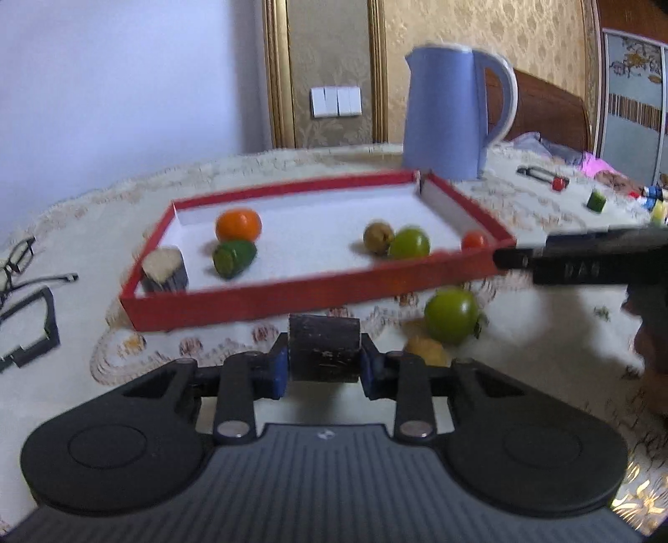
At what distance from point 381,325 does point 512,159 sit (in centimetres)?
66.5

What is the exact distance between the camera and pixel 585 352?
15.6cm

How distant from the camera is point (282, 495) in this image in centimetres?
4.2

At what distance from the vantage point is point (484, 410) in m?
0.062

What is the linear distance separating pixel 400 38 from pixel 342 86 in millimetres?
340

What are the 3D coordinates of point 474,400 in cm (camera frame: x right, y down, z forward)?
(3.8, 3.5, 6.7)

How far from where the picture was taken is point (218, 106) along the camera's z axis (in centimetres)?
81.3

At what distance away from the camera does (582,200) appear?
413 millimetres

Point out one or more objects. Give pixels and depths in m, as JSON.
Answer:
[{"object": "red tray", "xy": [267, 299], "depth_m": 0.197}]

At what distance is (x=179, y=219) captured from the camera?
1.085ft

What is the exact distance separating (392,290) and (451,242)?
4.29 inches

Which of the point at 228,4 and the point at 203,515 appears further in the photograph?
the point at 228,4

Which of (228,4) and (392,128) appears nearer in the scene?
(228,4)

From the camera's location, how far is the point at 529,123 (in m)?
1.224

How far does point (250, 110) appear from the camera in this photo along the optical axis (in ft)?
2.818

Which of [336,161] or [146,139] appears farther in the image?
[146,139]

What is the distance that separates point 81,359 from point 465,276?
30.0 cm

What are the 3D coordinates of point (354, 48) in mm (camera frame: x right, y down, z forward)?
(89, -679, 810)
